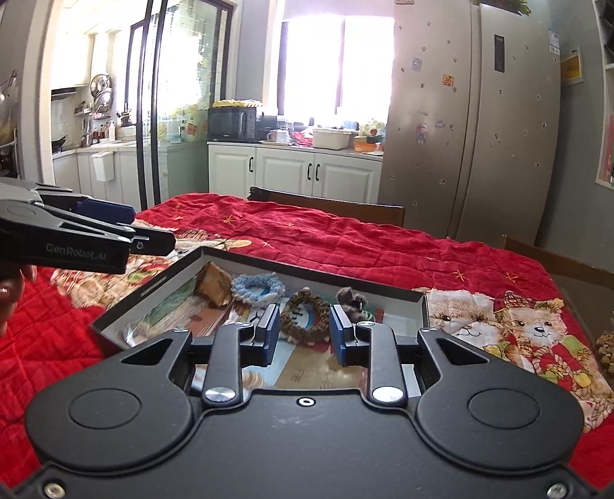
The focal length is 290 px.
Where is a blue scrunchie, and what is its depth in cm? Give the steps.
Pixel: (244, 283)
Edges: (232, 291), (285, 289)
Size in the image = sqrt((285 - 232)^2 + (291 - 289)^2) = 53 px
True size ≈ 6.6 cm
Depth = focal length * true size / size in the image = 290 * 6.6 / 53 = 36.1 cm
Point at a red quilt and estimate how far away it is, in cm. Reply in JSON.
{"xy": [331, 241], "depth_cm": 53.0}
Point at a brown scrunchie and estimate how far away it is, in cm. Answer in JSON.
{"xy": [318, 333], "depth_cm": 28.6}
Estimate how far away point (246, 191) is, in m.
2.11
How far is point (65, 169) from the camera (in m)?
2.52
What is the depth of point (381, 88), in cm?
191.6
